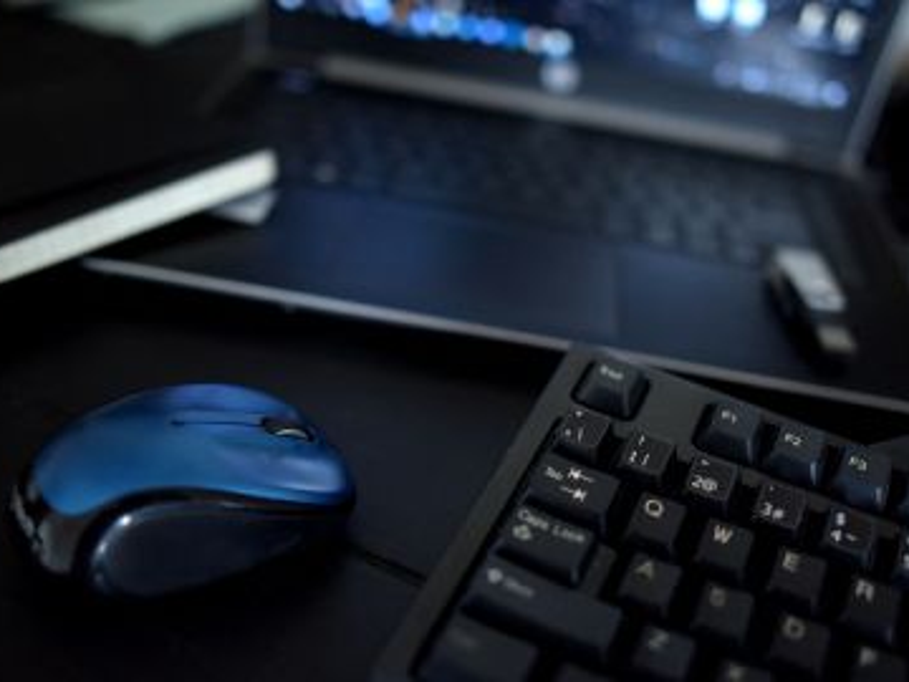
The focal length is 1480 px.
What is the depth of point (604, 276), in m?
0.54
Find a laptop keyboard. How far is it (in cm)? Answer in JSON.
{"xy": [541, 173], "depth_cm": 62.0}
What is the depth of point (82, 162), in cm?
51.0
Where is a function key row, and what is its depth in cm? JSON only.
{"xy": [814, 466], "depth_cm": 42.4}
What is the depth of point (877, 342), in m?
0.52
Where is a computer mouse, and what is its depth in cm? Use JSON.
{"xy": [180, 491], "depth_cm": 39.0}
